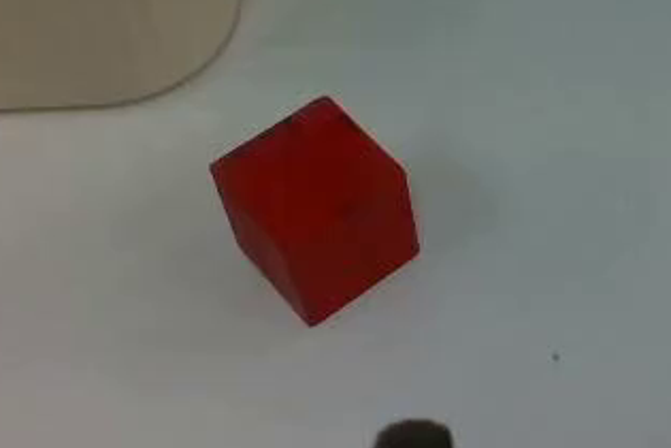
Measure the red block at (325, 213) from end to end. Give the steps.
Actual size ~ 6.4 cm
Opposite edges: (270, 131), (373, 285)
Size in pixels = sqrt((373 - 270)**2 + (285 - 131)**2) = 185 px
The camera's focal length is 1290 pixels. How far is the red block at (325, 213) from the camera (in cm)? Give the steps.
Distance from the camera = focal length * actual size / size in pixels = 1290 * 6.4 / 185 = 44.6 cm
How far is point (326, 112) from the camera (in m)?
0.447
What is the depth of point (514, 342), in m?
0.440
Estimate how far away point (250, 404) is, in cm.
43.0
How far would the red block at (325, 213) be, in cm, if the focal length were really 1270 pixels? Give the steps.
Distance from the camera = focal length * actual size / size in pixels = 1270 * 6.4 / 185 = 43.9 cm
